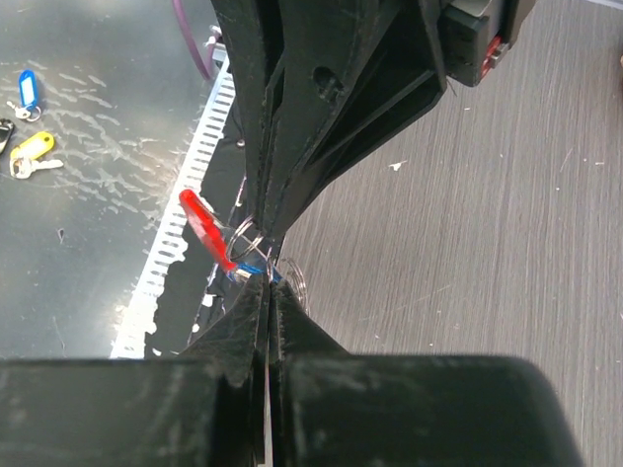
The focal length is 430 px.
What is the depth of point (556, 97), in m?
0.521
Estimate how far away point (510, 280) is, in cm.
45.1
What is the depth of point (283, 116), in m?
0.113
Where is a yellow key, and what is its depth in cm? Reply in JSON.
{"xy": [38, 145], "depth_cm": 45.9}
